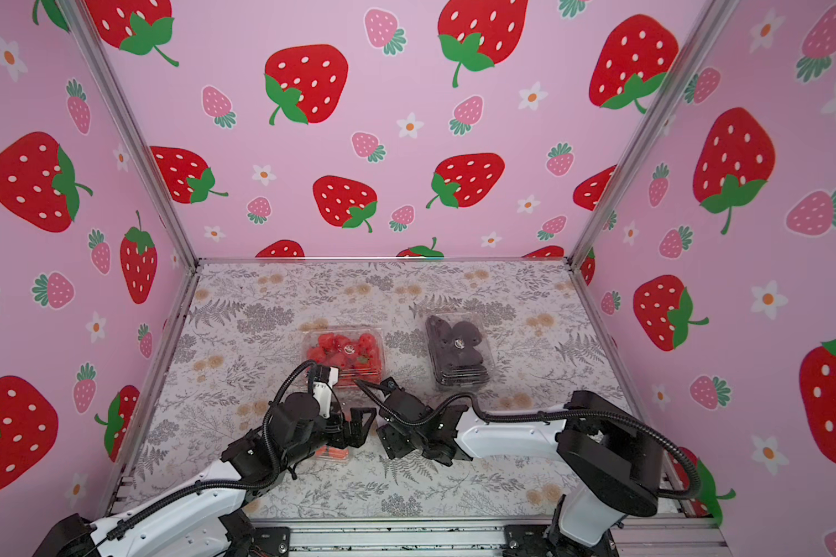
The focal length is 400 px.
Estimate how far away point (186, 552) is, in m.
0.57
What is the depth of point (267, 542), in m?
0.76
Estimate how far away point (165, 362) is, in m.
1.05
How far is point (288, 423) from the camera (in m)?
0.59
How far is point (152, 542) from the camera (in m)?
0.47
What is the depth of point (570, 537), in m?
0.64
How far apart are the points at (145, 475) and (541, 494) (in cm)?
82.0
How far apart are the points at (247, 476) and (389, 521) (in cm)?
35.7
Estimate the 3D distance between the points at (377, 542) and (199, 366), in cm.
57.8
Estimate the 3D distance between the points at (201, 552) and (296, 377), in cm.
28.6
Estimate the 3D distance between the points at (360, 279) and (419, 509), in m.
0.63
